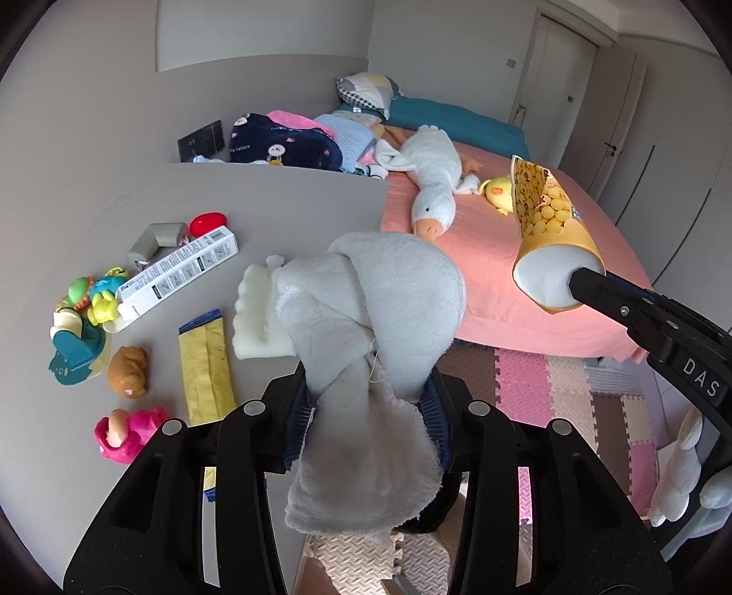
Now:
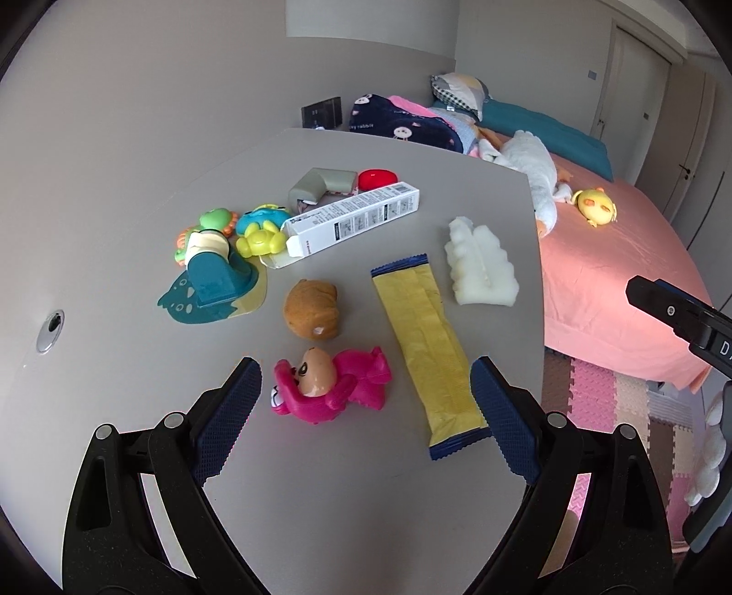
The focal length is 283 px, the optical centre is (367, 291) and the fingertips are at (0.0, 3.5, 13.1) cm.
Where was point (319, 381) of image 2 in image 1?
[116, 436]
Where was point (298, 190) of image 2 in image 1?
[133, 253]
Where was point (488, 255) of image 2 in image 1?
[272, 304]
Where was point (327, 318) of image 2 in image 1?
[129, 383]
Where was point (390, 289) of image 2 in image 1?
[186, 348]
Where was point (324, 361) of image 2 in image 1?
[119, 421]
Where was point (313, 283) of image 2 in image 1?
[127, 350]
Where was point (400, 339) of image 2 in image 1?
[186, 397]
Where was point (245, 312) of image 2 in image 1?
[97, 373]
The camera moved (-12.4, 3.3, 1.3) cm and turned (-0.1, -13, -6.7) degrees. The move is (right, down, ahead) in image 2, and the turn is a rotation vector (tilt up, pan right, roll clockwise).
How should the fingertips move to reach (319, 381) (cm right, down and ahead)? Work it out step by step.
In image 1: (116, 436)
Lens distortion: too large to triangulate
Depth ~ 13.4 cm
Right of the camera ~ -2.4 cm
Down from the camera ~ 4.5 cm
Offset = (right, down, depth) - fingertips = (-2.4, 4.5, 13.4) - (0.0, 3.5, 13.1) = (-2.4, 1.0, 0.3) cm
Is that point where the fingertips would close? maybe
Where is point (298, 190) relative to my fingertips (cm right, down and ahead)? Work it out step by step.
In image 1: (133, 253)
Lens distortion: too large to triangulate
Depth ~ 26.9 cm
Right of the camera ~ -7.0 cm
Down from the camera ~ -10.3 cm
Offset = (right, down, depth) - fingertips = (-7.0, -10.3, 26.9) - (0.0, 3.5, 13.1) = (-7.0, -13.8, 13.8) cm
Is that point where the fingertips would close? no
